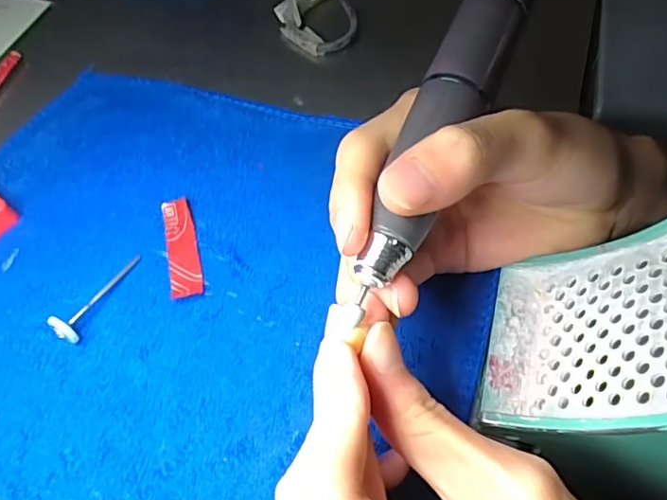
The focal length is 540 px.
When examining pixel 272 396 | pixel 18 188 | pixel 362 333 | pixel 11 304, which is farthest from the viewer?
pixel 18 188

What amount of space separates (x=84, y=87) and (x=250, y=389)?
22.1 cm

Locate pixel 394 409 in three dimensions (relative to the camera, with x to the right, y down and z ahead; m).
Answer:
(0.018, 0.047, 0.161)

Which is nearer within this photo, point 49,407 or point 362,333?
point 362,333

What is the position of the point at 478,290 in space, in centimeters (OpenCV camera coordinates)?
(6.4, 1.8, 23.7)

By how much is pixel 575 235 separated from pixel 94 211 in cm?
23.2

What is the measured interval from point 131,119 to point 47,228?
0.078 m

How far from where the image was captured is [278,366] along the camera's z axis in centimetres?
23.2

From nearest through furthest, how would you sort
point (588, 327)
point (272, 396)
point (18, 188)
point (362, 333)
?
point (362, 333) < point (588, 327) < point (272, 396) < point (18, 188)

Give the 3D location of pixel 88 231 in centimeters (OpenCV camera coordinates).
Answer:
(-12.2, -0.9, 27.8)

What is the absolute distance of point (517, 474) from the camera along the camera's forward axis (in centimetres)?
14.9

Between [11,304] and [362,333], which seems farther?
[11,304]

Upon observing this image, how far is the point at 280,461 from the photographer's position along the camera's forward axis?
213 millimetres

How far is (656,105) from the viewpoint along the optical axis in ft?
1.002

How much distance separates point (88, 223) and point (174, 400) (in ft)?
0.353

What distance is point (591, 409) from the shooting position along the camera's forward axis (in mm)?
185

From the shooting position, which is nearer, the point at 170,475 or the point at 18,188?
the point at 170,475

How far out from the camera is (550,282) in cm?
22.9

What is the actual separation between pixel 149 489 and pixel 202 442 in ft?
0.080

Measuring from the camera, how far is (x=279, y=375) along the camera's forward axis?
230mm

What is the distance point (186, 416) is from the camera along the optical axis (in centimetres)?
22.5

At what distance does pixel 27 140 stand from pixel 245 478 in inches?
8.98

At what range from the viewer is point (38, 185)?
11.70 inches
